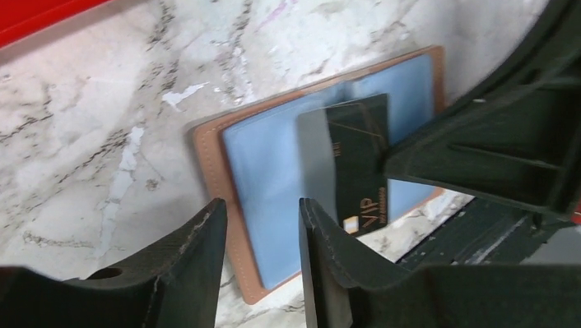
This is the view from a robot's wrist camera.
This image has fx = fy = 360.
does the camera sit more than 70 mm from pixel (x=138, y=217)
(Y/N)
Y.
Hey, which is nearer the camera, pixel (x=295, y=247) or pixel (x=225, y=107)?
Pixel (x=225, y=107).
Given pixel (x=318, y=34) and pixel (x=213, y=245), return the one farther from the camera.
Looks like pixel (x=318, y=34).
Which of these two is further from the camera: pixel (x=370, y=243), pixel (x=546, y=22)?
Pixel (x=370, y=243).
